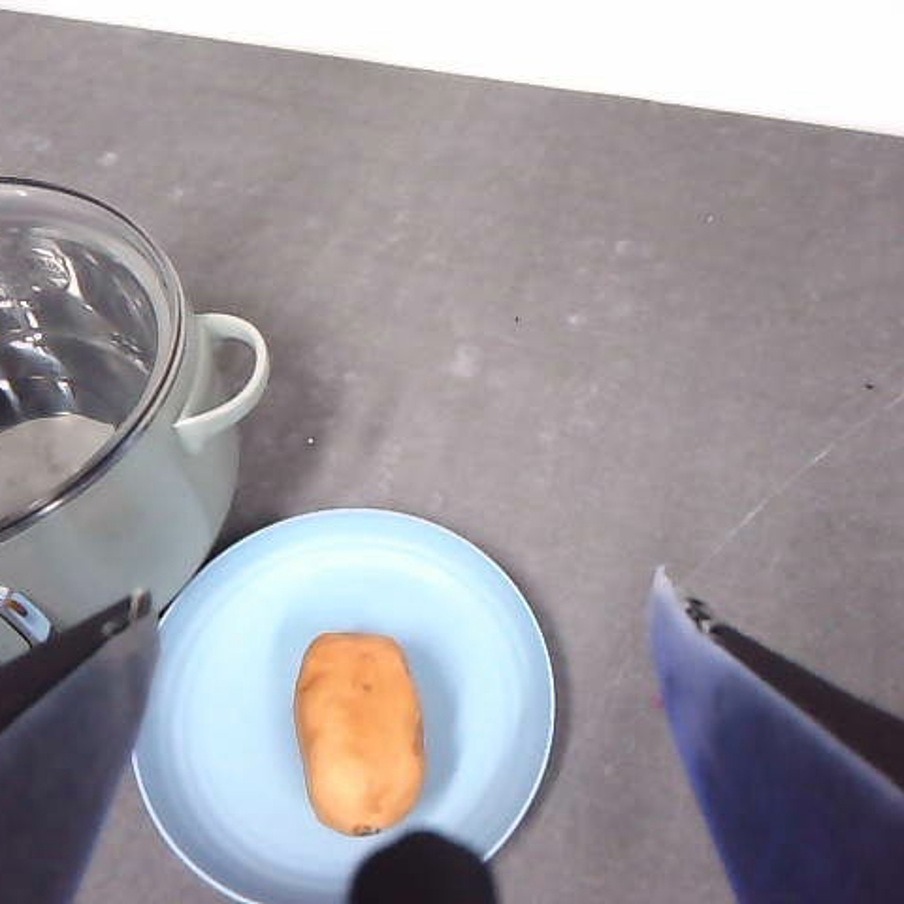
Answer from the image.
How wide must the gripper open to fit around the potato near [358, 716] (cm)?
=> About 5.3 cm
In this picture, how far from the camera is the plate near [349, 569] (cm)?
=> About 46.1 cm
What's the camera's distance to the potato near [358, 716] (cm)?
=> About 36.1 cm
